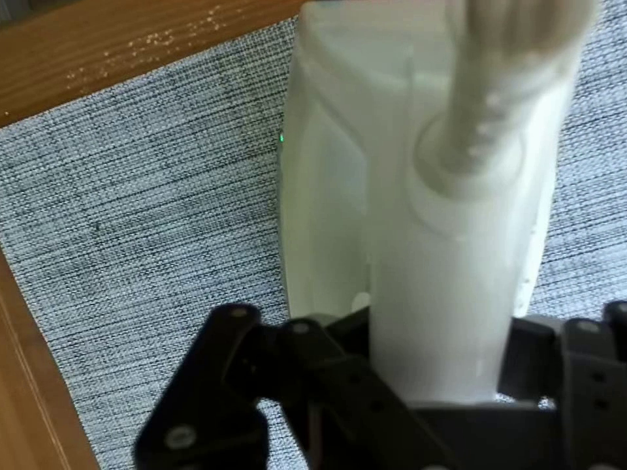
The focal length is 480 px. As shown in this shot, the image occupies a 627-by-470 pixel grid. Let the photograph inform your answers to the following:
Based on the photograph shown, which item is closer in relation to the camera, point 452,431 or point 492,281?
point 452,431

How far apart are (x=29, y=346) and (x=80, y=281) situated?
64 millimetres

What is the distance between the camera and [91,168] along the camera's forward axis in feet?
0.95

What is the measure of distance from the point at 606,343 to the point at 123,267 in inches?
10.39

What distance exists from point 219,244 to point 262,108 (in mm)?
83

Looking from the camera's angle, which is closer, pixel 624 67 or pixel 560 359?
pixel 560 359

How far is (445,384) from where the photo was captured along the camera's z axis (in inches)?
5.00

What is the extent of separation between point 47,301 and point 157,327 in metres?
0.07

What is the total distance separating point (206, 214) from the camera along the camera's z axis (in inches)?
11.17

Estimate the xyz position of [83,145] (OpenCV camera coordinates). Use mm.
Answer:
(-136, -53, 287)

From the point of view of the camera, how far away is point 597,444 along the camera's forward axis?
74 mm

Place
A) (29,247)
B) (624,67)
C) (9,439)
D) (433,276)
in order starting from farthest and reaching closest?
(9,439), (29,247), (624,67), (433,276)

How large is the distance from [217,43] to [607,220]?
230 millimetres

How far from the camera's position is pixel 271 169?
27.3 centimetres

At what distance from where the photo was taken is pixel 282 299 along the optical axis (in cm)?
28.8

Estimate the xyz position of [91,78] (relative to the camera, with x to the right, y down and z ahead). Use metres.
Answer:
(-0.127, -0.090, 0.278)

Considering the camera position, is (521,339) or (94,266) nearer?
(521,339)

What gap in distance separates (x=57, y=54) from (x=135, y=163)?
0.07 metres

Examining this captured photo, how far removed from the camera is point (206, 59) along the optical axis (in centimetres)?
26.5

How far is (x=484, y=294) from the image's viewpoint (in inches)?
4.81

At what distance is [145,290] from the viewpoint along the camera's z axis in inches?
11.82

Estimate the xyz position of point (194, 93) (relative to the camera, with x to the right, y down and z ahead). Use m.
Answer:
(-0.066, -0.079, 0.270)

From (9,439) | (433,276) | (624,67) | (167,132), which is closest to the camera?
(433,276)
